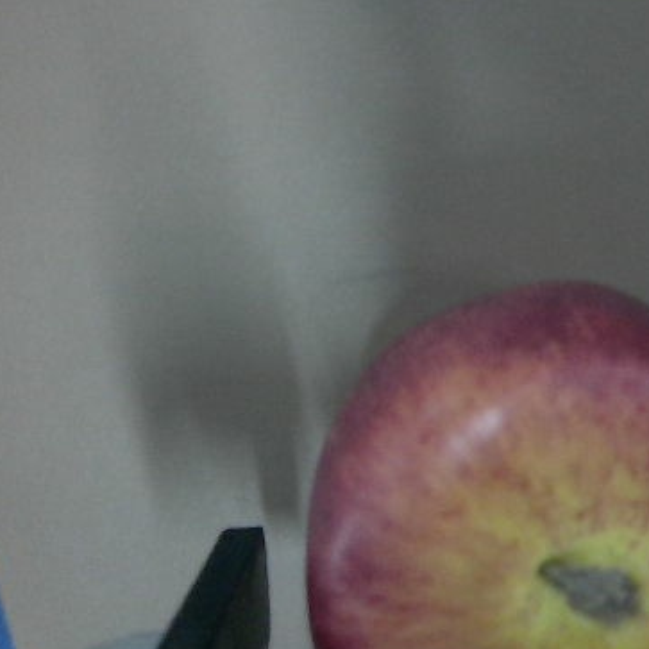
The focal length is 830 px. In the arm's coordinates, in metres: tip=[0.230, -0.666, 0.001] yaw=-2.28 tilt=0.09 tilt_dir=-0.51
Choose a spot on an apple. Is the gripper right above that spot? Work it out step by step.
Apple: pixel (555, 490)
Where the gripper would land: (513, 533)
Offset right in the image ≈ 0.002 m
Offset up in the image ≈ 0.030 m
Image right, in the arm's axes = (cos(yaw), sin(yaw)) = (cos(-2.28), sin(-2.28)) = (-0.651, -0.759)
Image up, in the arm's axes = (-sin(yaw), cos(yaw)) = (0.759, -0.651)
Move = offset right × image right + offset up × image up = 0.002 × (-0.651, -0.759) + 0.030 × (0.759, -0.651) = (0.021, -0.021) m
Target = tip + move = (0.230, -0.666) + (0.021, -0.021) = (0.251, -0.687) m
Distance to move = √(0.021² + (-0.021)²) = 0.030 m
Lined up (within 0.02 m)? 0.030 ≥ 0.02, so no
